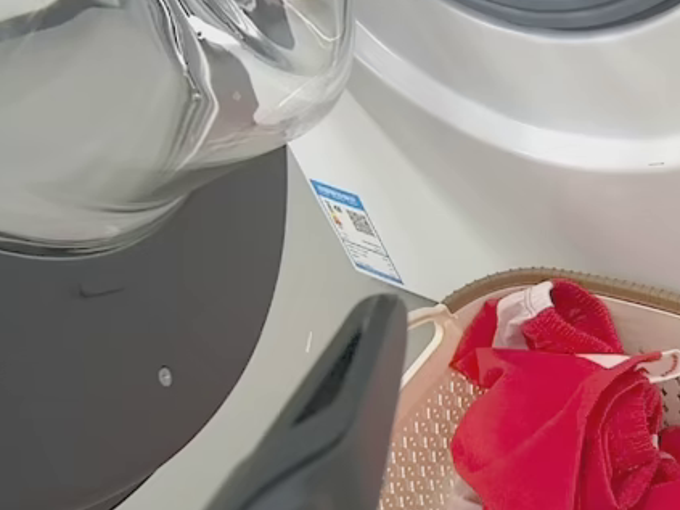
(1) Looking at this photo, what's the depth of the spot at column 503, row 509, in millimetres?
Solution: Around 423 millimetres.
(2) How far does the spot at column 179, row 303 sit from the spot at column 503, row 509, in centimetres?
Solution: Around 20.5 centimetres, point to point.
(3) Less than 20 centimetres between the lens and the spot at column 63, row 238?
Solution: No.
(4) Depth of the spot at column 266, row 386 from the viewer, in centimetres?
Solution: About 80.1 centimetres from the camera.
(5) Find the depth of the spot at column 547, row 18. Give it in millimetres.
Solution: Approximately 436 millimetres.
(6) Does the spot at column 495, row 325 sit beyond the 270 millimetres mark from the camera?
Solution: Yes.
